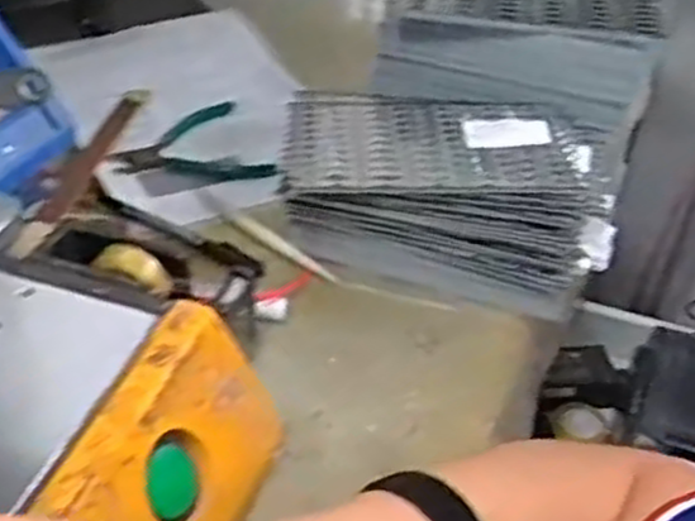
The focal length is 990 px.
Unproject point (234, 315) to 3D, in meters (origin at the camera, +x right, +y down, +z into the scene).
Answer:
(-0.063, 0.031, 0.550)

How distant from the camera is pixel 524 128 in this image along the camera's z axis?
687 millimetres

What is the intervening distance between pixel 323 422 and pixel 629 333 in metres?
0.416

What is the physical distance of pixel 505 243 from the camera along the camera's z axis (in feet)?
2.102

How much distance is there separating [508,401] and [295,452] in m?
0.138

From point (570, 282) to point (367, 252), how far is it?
0.448 feet

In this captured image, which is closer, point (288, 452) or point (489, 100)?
point (288, 452)

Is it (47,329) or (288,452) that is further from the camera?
(47,329)

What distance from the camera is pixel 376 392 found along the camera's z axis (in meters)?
0.587

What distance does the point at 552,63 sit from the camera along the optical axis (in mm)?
715

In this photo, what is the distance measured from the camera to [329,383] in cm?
59.3

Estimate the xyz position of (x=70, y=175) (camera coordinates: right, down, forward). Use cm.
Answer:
(-20.8, -6.4, 74.2)

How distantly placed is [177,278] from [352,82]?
0.548 meters

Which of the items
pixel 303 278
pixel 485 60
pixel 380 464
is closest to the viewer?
pixel 380 464

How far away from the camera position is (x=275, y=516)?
0.528 meters

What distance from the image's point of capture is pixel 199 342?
0.502 meters

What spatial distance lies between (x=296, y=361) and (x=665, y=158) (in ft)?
2.244

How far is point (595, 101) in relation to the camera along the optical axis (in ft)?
2.350

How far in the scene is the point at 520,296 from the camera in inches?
25.60

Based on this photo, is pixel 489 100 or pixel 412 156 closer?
pixel 412 156

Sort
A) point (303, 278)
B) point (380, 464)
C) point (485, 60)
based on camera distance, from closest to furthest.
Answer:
point (380, 464) < point (303, 278) < point (485, 60)

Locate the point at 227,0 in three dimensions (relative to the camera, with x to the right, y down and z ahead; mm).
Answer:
(-128, -276, 1058)

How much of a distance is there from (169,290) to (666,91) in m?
0.694
